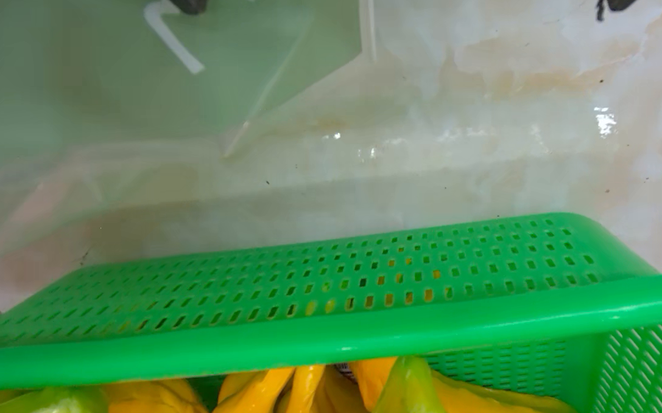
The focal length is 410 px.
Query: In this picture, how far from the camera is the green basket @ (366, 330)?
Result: approx. 11.7 cm
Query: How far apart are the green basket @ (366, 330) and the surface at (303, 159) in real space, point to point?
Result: approx. 10.5 cm
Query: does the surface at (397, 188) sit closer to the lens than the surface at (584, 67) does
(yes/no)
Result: no
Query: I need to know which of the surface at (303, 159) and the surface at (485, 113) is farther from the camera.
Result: the surface at (303, 159)
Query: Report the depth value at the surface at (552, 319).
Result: approx. 10.1 cm
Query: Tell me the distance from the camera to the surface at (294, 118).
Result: approx. 19.4 cm
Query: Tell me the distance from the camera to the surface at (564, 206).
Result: approx. 19.1 cm
